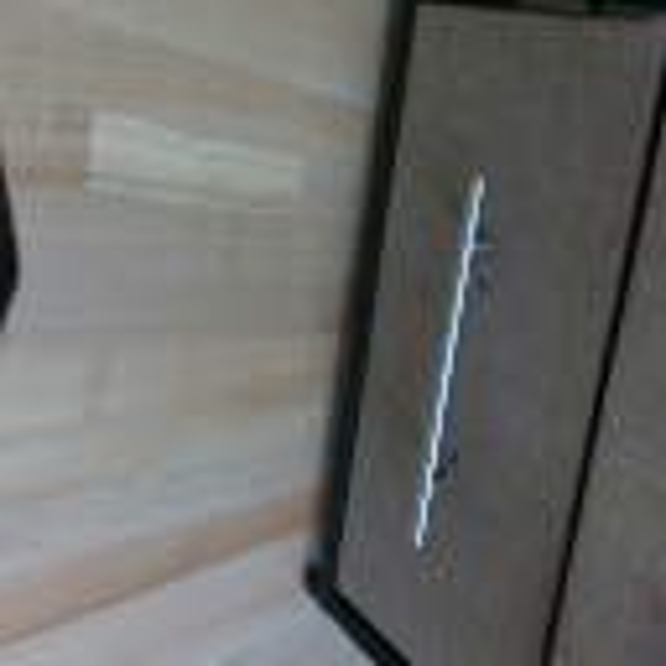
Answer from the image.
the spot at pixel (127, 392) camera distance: 17.7 in
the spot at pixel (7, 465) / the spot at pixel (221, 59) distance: 9.6 in
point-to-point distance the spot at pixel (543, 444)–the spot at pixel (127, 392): 11.4 in
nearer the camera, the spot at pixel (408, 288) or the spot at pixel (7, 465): The spot at pixel (7, 465)
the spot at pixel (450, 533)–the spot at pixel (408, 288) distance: 5.9 in
